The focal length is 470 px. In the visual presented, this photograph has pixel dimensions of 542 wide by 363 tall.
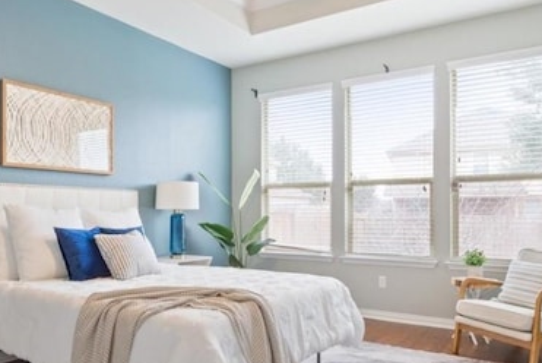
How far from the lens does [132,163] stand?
15.0ft

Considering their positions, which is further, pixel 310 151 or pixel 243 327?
pixel 310 151

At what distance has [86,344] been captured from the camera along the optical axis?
2.17 metres

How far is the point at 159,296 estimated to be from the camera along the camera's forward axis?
7.84ft

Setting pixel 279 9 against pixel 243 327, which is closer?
pixel 243 327

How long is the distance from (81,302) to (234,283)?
0.97m

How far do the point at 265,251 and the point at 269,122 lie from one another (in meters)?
1.57

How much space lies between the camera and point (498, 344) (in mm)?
4016

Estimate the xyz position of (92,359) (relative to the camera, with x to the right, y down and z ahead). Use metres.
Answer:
(-0.84, 0.84, 2.12)

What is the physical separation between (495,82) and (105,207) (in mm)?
3737

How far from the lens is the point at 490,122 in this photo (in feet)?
14.9

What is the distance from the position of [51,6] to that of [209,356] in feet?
10.8

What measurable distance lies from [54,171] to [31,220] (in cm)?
73

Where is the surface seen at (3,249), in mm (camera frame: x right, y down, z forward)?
(-1828, 464, 3075)

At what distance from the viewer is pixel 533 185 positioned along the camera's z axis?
4.34 metres

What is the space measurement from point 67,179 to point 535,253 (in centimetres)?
392

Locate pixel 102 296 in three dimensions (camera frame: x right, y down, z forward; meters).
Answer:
(-0.87, 0.59, 2.34)

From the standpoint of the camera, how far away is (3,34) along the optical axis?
11.5 feet

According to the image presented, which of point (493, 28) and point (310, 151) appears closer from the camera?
point (493, 28)

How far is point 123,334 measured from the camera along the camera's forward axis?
6.74 feet

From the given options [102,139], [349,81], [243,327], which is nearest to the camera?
[243,327]

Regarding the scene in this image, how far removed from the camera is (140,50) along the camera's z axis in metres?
4.71

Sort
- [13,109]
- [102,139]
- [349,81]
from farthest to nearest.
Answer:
[349,81]
[102,139]
[13,109]
